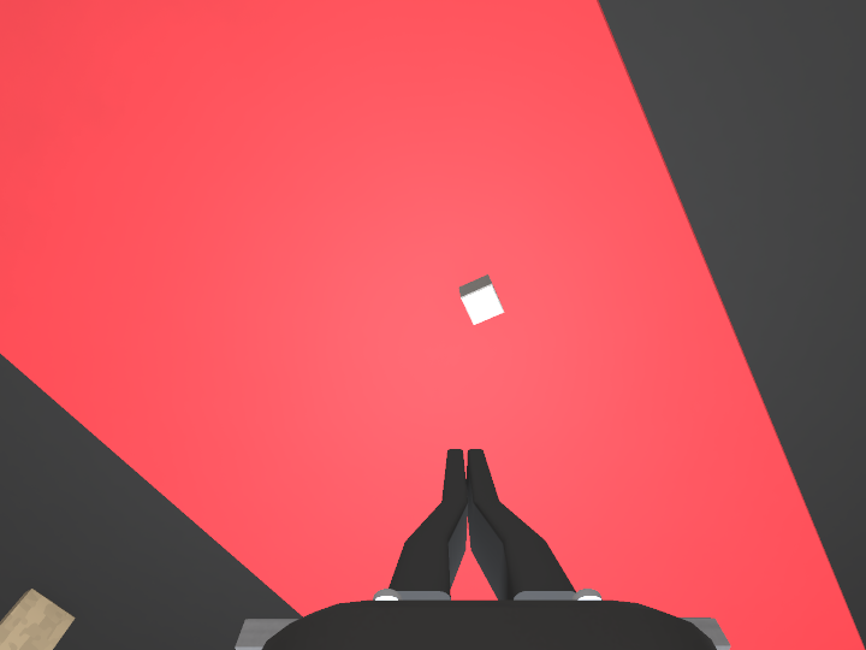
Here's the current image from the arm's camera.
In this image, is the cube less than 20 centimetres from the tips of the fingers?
No

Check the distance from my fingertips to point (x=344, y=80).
35.6 centimetres

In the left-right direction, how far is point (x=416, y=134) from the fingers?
Left: 2.1 centimetres

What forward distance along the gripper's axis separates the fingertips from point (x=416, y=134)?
32.5 centimetres

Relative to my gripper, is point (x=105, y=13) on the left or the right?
Left

